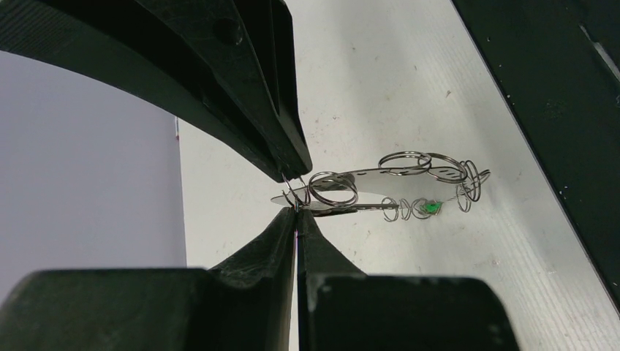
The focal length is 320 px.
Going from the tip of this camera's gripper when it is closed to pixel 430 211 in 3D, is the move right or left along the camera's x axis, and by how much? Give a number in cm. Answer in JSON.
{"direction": "right", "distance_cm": 12.1}

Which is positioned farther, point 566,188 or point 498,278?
point 498,278

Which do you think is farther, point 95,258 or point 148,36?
point 95,258

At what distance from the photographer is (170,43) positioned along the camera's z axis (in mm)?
105

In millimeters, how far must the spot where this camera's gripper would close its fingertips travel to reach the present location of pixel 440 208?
195

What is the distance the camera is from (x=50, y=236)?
61.6cm

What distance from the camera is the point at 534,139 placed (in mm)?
244

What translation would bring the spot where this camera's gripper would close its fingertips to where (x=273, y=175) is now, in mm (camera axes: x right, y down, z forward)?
(-12, -19, 1)

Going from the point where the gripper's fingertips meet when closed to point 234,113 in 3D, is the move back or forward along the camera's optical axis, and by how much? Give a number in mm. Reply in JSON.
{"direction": "back", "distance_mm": 21}

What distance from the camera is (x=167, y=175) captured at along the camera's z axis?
845 mm

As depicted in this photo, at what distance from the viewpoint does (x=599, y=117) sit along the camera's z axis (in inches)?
8.51

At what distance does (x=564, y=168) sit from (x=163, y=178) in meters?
0.830

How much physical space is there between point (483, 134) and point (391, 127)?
0.317 ft

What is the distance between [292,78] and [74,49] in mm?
86

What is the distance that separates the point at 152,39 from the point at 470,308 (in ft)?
0.358

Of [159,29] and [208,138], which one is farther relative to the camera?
[208,138]

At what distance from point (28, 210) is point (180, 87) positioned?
71.6 cm

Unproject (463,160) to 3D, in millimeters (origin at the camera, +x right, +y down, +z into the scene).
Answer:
(140, -17, 283)

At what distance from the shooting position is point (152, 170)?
2.695ft

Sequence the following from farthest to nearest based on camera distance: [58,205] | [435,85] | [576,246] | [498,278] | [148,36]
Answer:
[58,205] > [435,85] > [498,278] > [576,246] > [148,36]

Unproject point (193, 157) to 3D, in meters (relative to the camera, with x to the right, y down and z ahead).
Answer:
(-0.280, -0.053, 0.769)

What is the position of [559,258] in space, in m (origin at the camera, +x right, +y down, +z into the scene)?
(0.181, 0.057, 0.225)

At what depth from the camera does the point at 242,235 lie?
0.559m

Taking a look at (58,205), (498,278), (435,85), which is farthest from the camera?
(58,205)

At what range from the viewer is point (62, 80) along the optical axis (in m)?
0.758

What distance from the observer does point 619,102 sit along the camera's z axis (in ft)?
0.685

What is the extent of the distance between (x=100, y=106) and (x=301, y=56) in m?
0.606
